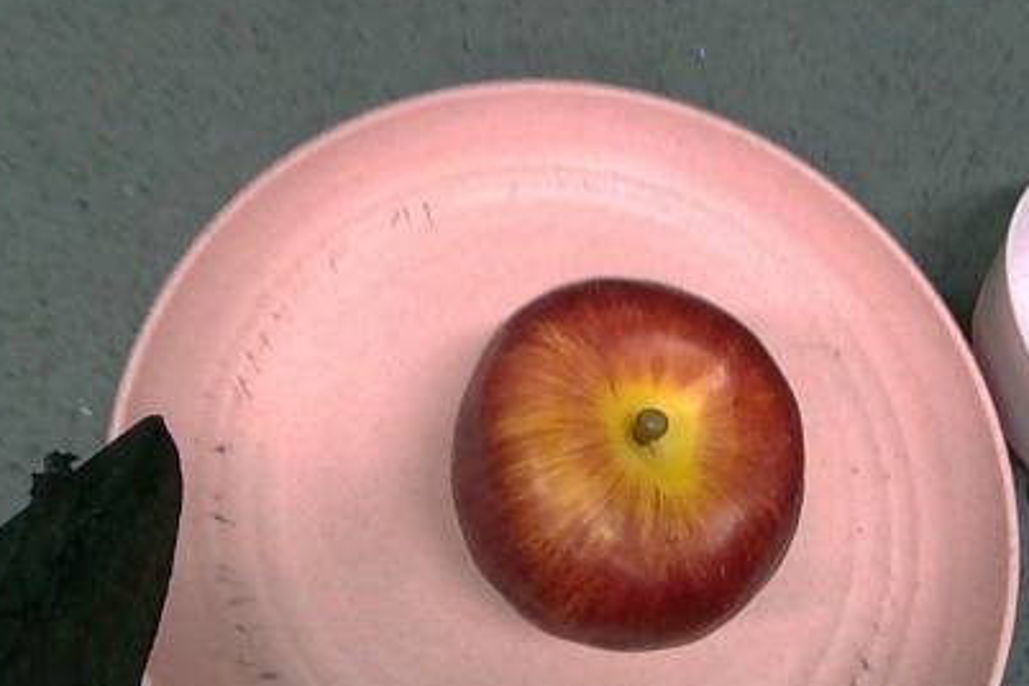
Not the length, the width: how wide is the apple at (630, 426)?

About 7.3 cm.

